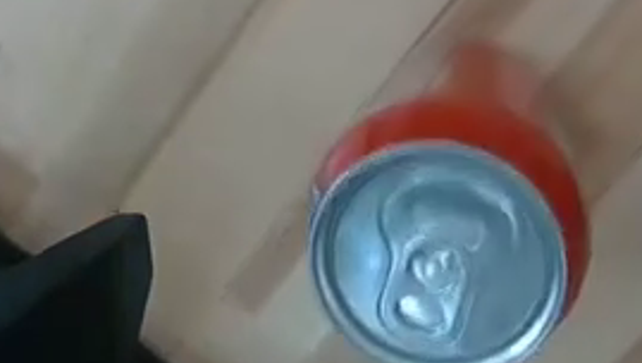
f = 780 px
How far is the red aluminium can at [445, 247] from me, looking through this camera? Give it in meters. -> 0.159
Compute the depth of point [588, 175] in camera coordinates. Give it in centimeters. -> 26.9
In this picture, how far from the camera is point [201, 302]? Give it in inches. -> 12.8
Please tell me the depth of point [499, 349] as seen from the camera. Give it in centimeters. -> 16.4
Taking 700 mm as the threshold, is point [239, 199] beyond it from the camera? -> No.
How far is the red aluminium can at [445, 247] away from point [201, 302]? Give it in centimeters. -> 18.4
